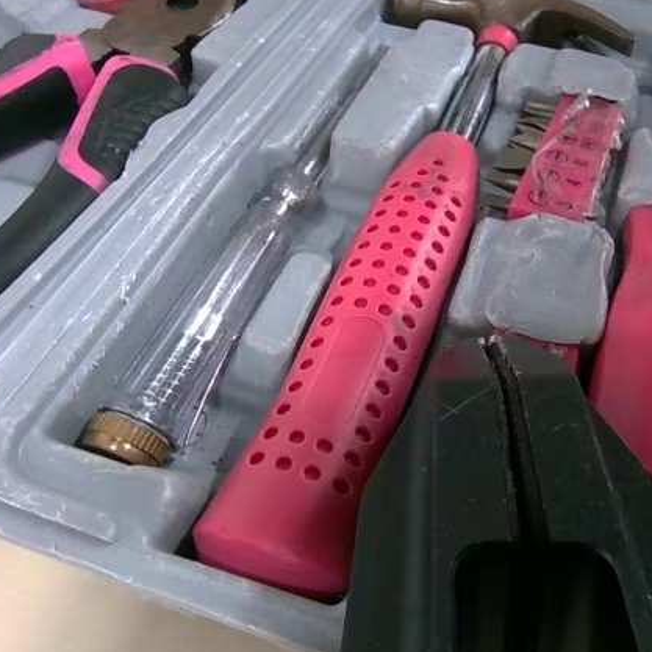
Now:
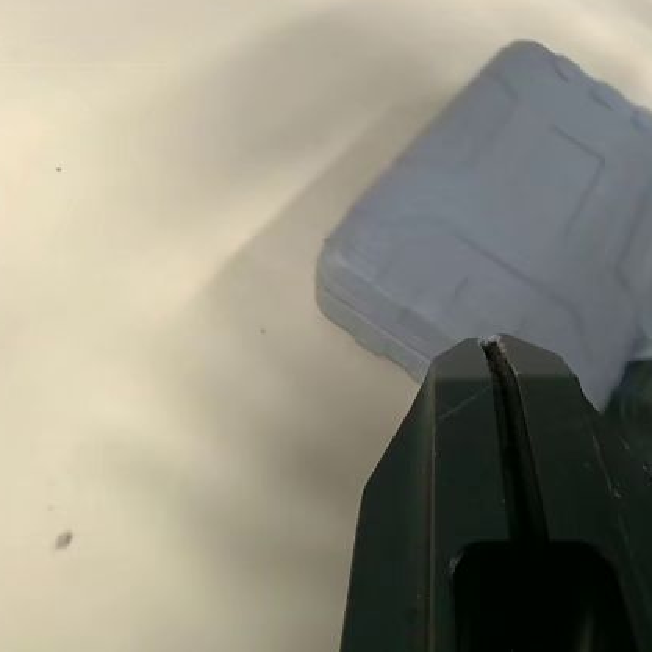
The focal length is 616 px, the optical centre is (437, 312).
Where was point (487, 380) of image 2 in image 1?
on the gripper
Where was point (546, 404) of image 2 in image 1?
on the gripper
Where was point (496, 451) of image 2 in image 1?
on the gripper
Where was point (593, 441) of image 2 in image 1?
on the gripper
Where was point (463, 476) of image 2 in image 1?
on the gripper
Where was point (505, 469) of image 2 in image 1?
on the gripper
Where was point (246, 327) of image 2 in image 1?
out of view
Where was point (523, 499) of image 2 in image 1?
on the gripper
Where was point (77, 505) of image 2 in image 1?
out of view
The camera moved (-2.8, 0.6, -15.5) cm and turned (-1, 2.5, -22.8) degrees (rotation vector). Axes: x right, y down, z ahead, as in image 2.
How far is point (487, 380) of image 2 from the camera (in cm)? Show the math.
Match in image 1: it moves with the camera, so can't triangulate
Depth by eye ≈ 7.5 cm
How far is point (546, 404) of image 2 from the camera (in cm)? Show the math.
Match in image 1: it moves with the camera, so can't triangulate
Depth by eye ≈ 7.0 cm
